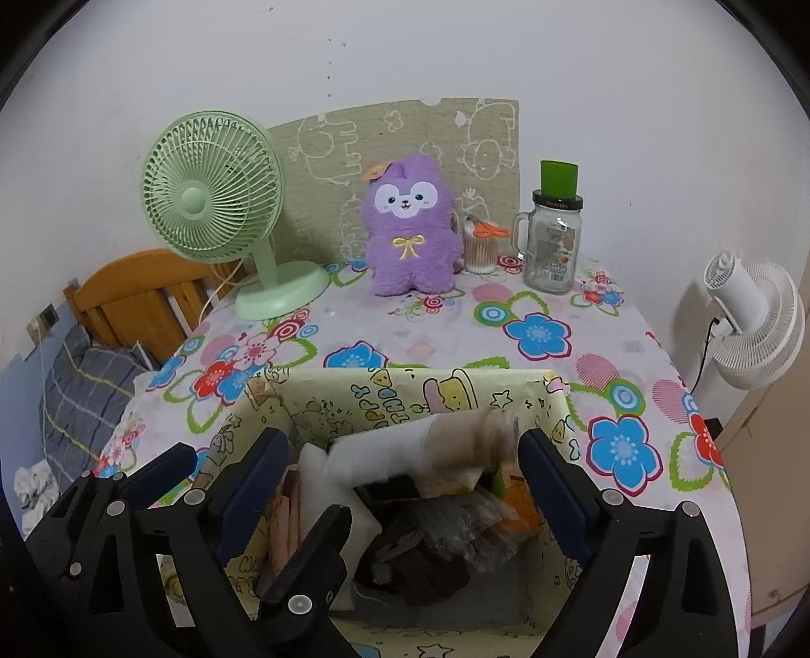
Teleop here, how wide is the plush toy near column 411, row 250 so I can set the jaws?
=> 118 mm
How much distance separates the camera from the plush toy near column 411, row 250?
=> 407 mm
